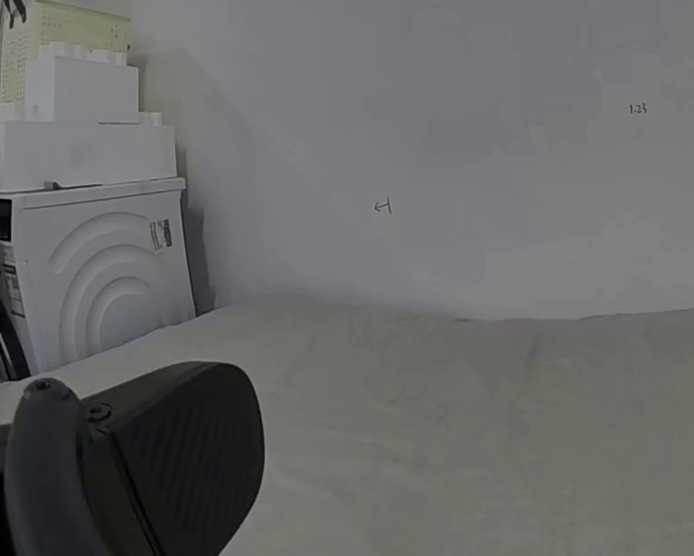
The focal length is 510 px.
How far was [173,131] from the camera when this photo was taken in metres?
1.497

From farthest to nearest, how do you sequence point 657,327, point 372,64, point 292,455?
point 372,64
point 657,327
point 292,455

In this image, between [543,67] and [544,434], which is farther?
[543,67]

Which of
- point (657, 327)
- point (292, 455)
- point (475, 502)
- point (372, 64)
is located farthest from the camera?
point (372, 64)

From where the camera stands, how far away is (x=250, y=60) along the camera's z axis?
55.53 inches

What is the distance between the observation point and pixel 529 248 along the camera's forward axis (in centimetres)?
115.4

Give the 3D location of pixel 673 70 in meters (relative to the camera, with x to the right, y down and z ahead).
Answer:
(0.706, -0.438, 0.889)

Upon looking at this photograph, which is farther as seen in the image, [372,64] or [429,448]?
[372,64]

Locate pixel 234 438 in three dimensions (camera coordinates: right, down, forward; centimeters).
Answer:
(-2.2, 3.0, 9.6)

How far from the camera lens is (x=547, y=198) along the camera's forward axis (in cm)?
110.3

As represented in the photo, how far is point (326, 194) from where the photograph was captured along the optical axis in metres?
1.379

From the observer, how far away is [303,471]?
26.06 inches

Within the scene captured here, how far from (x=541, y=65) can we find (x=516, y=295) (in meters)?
0.555

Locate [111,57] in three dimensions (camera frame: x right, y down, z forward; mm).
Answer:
(-721, -548, 1338)

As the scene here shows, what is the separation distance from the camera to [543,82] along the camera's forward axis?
1.039m

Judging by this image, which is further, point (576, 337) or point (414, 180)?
point (414, 180)

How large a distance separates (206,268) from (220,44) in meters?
0.682

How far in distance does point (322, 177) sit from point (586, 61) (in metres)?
0.744

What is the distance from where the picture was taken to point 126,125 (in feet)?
4.355

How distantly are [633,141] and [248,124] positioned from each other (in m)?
1.053

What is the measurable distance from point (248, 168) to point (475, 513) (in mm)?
1186

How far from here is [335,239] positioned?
139.7cm

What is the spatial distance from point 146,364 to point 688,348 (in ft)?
3.352
